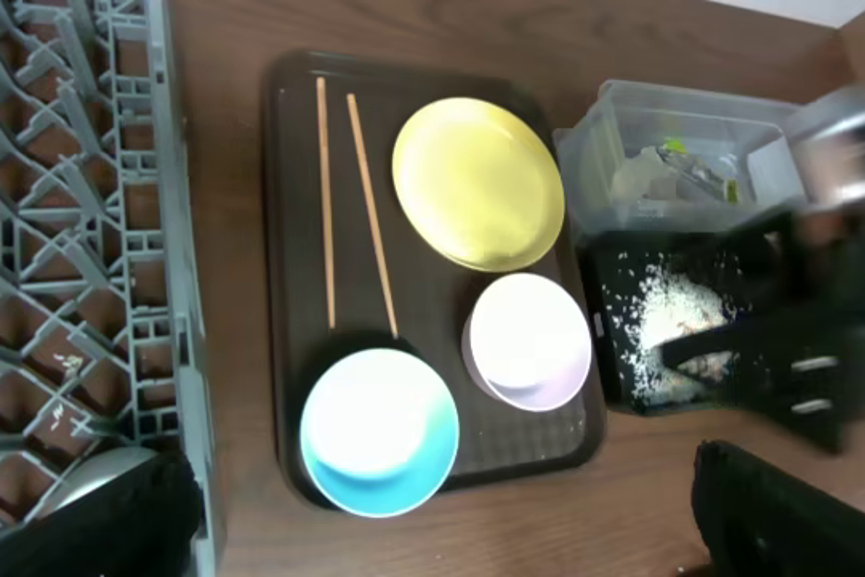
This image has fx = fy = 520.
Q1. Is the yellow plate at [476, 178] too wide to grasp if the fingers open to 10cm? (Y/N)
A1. Y

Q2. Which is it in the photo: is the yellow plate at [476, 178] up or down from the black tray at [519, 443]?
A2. up

